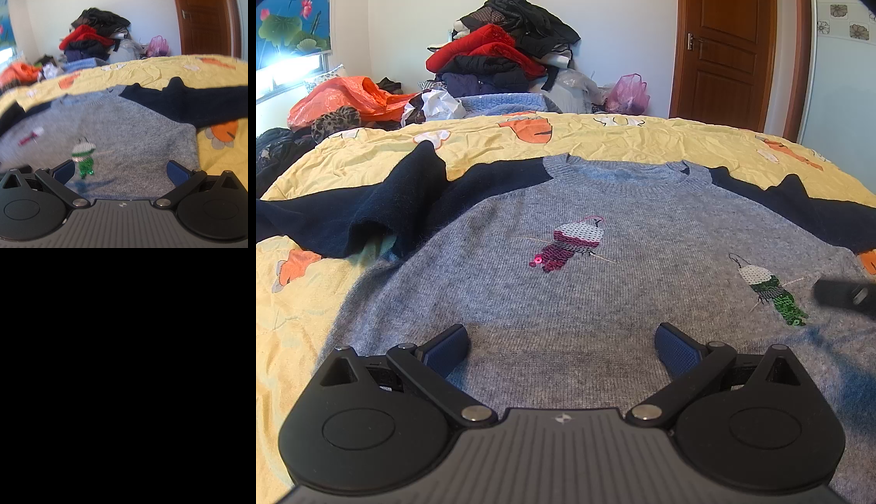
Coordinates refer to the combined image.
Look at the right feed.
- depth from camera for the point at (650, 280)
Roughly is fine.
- 17 cm
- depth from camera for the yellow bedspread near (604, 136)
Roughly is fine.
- 42 cm
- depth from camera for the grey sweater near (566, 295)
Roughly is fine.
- 16 cm
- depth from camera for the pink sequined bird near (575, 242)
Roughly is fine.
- 20 cm
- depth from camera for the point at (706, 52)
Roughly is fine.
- 160 cm
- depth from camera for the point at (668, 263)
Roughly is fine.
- 18 cm
